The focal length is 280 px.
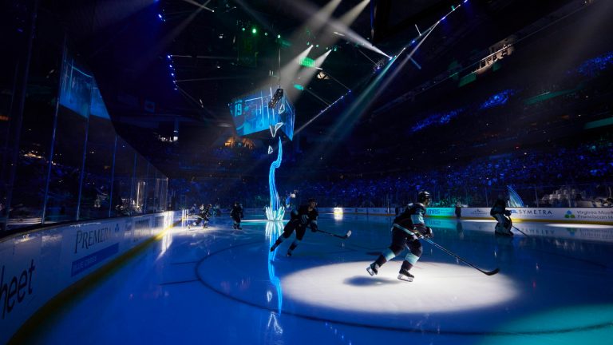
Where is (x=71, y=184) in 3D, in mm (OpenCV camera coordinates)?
(-4571, 225, 5355)

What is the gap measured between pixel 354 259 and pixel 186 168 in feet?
108

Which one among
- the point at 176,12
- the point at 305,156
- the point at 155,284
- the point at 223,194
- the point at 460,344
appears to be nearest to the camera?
the point at 460,344

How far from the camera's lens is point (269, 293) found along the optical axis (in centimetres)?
395

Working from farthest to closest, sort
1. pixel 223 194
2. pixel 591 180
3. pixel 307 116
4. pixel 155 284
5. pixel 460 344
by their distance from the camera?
pixel 223 194 → pixel 307 116 → pixel 591 180 → pixel 155 284 → pixel 460 344

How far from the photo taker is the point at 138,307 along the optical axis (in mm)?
3430

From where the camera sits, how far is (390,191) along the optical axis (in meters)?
31.7

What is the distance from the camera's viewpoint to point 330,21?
1069 centimetres

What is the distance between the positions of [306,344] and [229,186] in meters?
36.4

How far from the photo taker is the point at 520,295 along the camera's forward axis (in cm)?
382

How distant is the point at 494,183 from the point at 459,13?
1696 centimetres

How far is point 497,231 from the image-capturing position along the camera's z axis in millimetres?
10852

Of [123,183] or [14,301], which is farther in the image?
[123,183]

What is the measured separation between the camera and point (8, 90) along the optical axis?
3080 millimetres

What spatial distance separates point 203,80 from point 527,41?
19977 mm

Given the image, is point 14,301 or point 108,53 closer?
point 14,301

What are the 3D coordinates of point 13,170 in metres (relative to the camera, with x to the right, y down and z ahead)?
(-3.15, -0.02, 2.97)

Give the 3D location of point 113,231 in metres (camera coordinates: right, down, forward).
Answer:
(-4.14, 1.26, 5.91)

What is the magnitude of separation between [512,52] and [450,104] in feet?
33.1

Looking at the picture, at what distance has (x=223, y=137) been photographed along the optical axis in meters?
39.2

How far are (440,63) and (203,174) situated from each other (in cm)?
3089

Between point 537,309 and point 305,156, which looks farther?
point 305,156

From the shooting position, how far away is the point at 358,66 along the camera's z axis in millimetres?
14938
